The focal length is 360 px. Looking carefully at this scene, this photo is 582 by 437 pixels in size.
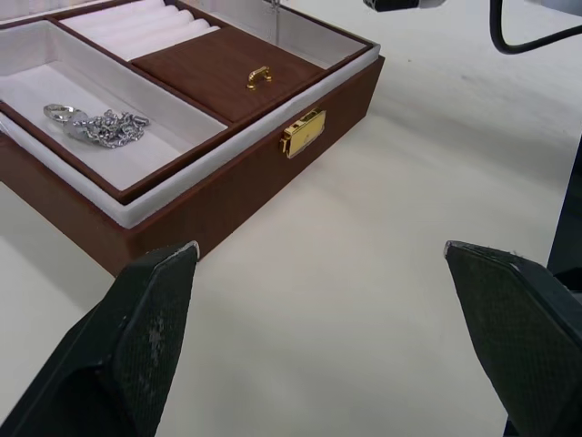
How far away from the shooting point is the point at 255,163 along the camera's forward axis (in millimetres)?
182

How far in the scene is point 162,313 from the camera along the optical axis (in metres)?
0.07

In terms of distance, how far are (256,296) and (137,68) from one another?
0.14 metres

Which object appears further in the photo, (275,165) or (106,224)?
(275,165)

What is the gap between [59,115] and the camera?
0.19 metres

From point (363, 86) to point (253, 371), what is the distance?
203mm

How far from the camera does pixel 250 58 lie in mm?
214

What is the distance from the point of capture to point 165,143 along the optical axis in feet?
0.63

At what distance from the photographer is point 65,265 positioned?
17.7cm

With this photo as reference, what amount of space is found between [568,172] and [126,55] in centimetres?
33.9

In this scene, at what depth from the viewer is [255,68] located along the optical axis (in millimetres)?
207

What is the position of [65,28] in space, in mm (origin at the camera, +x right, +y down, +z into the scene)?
(-136, -114, 211)

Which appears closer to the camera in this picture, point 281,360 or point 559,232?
point 281,360

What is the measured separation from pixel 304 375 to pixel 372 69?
0.21m

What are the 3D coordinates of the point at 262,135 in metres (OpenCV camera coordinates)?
(-0.015, -0.042, 0.180)

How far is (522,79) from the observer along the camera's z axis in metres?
0.40

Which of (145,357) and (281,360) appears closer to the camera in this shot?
(145,357)
